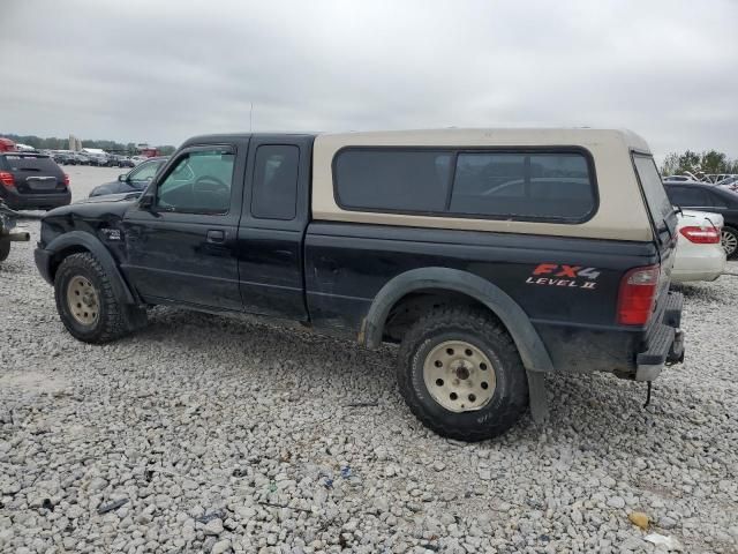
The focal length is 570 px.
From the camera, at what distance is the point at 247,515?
9.55 ft

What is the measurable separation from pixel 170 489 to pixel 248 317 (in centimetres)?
161

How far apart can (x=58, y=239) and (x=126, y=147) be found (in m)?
72.2

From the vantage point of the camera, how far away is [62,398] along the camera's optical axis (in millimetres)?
4090

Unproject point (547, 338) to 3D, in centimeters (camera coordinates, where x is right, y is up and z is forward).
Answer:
(104, -36, 335)

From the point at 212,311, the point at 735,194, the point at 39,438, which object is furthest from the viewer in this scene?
the point at 735,194

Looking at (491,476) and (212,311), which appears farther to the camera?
(212,311)

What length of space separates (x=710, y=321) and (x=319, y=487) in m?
5.67

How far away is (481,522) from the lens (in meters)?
2.94

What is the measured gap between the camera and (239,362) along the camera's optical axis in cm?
491

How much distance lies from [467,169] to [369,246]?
802mm

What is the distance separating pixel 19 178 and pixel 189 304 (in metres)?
10.1

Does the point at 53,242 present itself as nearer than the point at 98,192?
Yes

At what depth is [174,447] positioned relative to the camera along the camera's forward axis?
11.6 feet

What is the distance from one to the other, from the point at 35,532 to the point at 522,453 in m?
2.71

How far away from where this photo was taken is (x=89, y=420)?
380 centimetres

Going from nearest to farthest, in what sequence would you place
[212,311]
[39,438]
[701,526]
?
[701,526]
[39,438]
[212,311]

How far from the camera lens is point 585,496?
3.17m

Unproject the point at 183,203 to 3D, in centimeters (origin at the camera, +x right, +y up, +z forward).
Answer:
(-152, 60, 468)

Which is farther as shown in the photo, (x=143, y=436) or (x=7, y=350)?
(x=7, y=350)

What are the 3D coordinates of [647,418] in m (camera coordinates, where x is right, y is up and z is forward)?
(2.01, -1.02, 4.12)

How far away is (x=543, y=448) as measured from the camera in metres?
3.65

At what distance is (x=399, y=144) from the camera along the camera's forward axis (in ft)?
12.5
